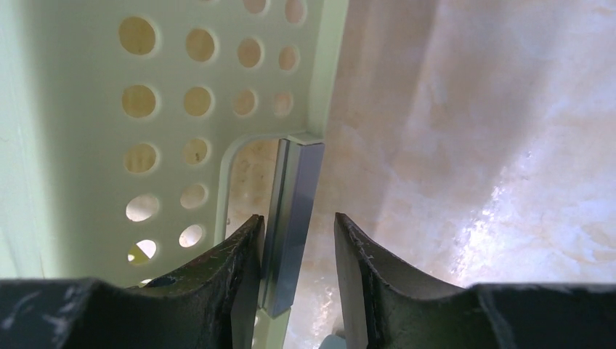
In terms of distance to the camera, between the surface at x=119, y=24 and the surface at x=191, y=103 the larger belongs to the surface at x=191, y=103.
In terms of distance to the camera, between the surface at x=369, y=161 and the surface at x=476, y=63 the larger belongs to the surface at x=369, y=161.
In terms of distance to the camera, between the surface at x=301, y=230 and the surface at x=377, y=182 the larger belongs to the surface at x=377, y=182.
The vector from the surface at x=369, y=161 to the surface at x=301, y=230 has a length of 7.4 cm.
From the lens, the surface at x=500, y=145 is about 15.6 cm away.
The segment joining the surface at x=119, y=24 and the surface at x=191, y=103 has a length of 2.9 cm.
